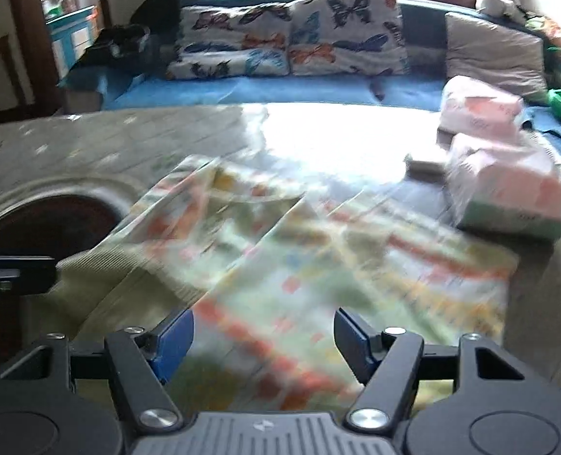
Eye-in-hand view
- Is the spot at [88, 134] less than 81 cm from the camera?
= yep
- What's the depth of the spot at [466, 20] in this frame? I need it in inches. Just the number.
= 57.4
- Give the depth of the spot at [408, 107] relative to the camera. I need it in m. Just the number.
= 1.289
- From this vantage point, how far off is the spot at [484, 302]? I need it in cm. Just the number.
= 22.3
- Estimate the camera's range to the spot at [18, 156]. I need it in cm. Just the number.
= 44.7
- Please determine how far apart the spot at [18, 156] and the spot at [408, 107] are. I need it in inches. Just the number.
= 50.8
